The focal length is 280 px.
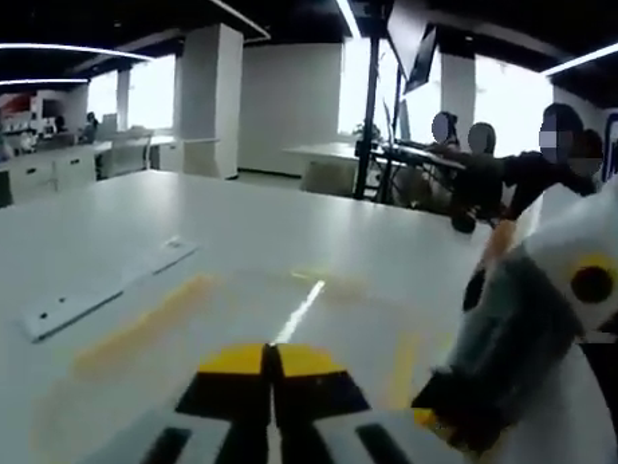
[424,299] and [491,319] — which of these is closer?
[491,319]

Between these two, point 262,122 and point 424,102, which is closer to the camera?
point 424,102

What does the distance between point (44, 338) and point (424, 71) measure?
5.697 feet

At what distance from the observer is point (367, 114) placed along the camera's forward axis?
2.988 feet

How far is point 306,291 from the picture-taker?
1.082 ft

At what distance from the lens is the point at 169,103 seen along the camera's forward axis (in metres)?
4.58

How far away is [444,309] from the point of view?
31.2 centimetres

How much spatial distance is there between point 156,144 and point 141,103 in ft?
11.12

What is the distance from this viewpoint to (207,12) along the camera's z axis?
308.9cm

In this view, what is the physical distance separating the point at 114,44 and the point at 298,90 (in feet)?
12.33

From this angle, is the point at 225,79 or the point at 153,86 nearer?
the point at 225,79

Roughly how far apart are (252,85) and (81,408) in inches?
219.58

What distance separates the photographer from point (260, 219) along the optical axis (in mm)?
553

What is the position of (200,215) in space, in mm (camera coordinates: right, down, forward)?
(-219, -33, 542)

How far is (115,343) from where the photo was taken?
0.19m

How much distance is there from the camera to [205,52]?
11.863ft

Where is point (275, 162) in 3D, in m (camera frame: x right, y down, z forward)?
(-0.615, -1.291, 5.149)

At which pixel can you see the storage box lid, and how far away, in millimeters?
(278,295), 315 millimeters
